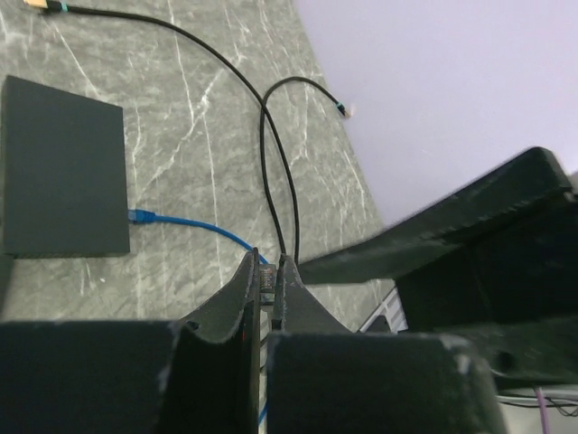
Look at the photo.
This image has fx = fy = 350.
point column 56, row 248 or point column 451, row 277 in front ... Point column 451, row 277
deeper object, point column 246, row 268 vs point column 315, row 182 ... Point column 315, row 182
Distance (point column 315, row 182, point column 56, row 248) ... 43.7 cm
depth of point column 423, row 243 ... 15.0 cm
point column 251, row 117 vs point column 424, row 265 farther ... Point column 251, row 117
direct distance point column 451, row 277–point column 251, row 117 ... 45.8 cm
